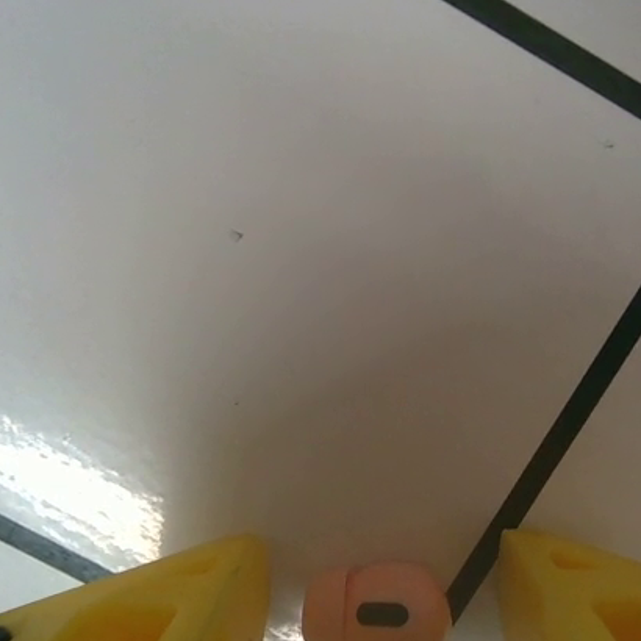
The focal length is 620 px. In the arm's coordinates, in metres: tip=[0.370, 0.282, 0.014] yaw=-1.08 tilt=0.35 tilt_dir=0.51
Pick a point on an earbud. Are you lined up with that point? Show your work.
Earbud: pixel (377, 621)
Going straight down, the gripper lands at: (382, 565)
Offset right in the image ≈ -0.001 m
Offset up in the image ≈ -0.004 m
Image right, in the arm's axes = (cos(yaw), sin(yaw)) = (cos(-1.08), sin(-1.08)) = (0.471, -0.882)
Image up, in the arm's axes = (-sin(yaw), cos(yaw)) = (0.882, 0.471)
Move = offset right * image right + offset up * image up = -0.001 * (0.471, -0.882) + (-0.004) * (0.882, 0.471) = (-0.004, -0.001) m
Target = tip + move = (0.370, 0.282) + (-0.004, -0.001) = (0.366, 0.281) m
Distance to move = sqrt((-0.004)^2 + (-0.001)^2) = 0.004 m
Lined up (within 0.02 m)? 0.004 < 0.02, so yes
